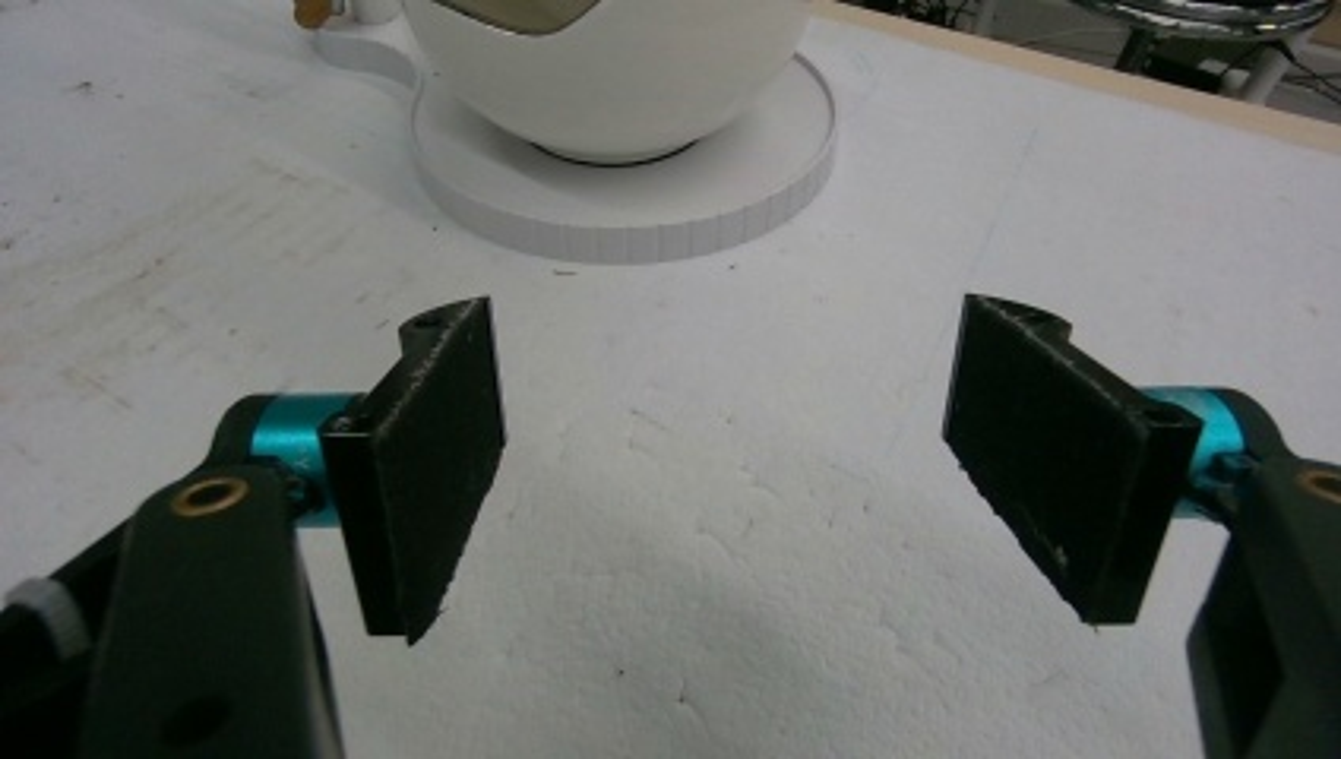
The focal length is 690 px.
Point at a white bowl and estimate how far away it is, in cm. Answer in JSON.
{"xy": [618, 86], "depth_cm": 19.1}
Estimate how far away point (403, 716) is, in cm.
13.7
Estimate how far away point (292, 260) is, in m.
0.226
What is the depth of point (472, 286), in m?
0.219
